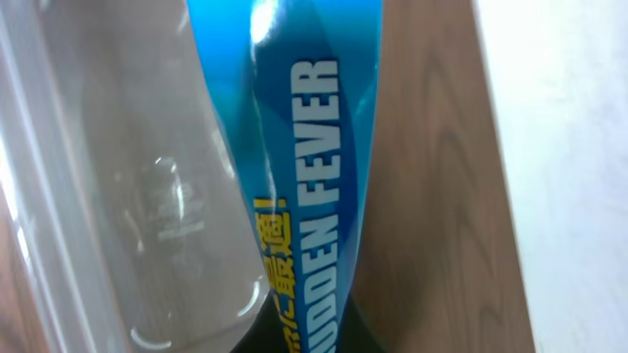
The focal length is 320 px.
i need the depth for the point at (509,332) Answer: Roughly 0.439 m from the viewpoint.
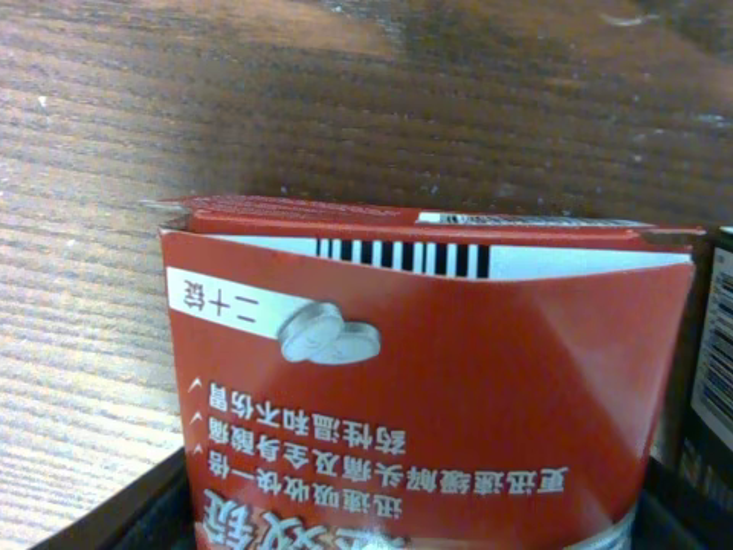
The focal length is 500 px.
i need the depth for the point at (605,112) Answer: Roughly 0.080 m from the viewpoint.
